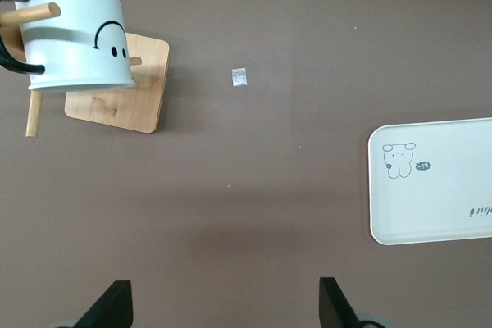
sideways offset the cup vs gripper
It's 13.7 centimetres to the left.
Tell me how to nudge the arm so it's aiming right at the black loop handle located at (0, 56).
Move 18.4 centimetres to the left and 14.1 centimetres up to align with the black loop handle located at (0, 56).
